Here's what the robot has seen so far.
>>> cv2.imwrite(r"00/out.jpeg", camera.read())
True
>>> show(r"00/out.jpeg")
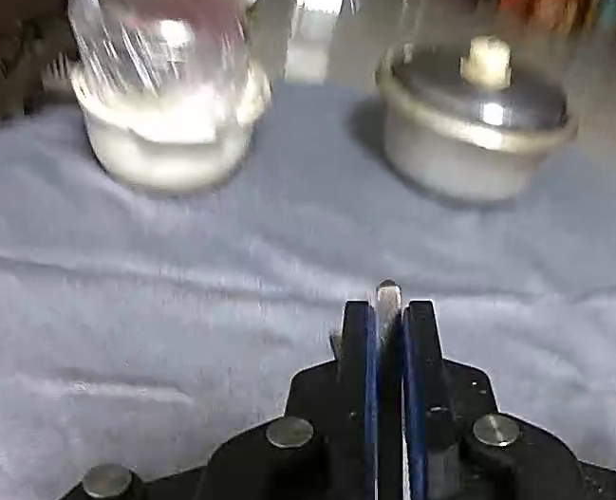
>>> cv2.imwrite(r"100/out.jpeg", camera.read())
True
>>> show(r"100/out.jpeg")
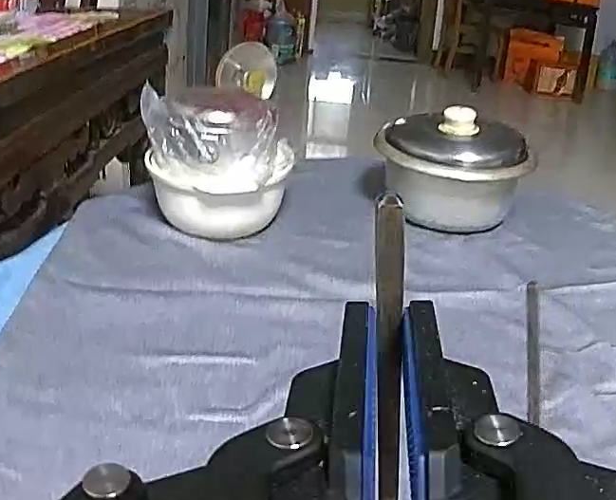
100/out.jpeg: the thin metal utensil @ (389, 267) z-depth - 13 cm.
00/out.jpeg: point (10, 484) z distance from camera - 28 cm.
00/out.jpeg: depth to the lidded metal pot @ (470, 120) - 51 cm.
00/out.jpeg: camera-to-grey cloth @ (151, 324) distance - 39 cm.
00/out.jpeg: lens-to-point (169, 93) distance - 44 cm.
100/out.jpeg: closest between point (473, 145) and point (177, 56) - Point (473, 145).
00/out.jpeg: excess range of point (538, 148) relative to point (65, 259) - 10 cm.
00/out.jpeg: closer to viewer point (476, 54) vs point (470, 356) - Point (470, 356).
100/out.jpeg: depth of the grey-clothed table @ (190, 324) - 54 cm.
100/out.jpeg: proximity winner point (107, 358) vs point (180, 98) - Point (107, 358).
